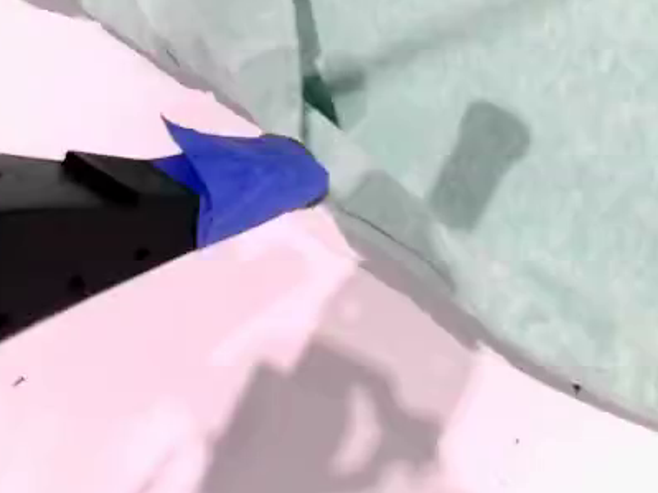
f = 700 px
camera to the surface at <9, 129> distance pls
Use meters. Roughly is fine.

Roughly 0.23 meters.

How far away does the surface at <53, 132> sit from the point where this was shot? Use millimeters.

Roughly 216 millimeters.

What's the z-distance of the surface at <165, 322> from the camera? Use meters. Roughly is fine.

Roughly 0.19 meters.

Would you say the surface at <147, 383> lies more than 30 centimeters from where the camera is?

No.

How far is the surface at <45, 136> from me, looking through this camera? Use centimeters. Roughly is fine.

Roughly 22 centimeters.

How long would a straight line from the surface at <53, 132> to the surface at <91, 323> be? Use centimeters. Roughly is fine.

Roughly 6 centimeters.

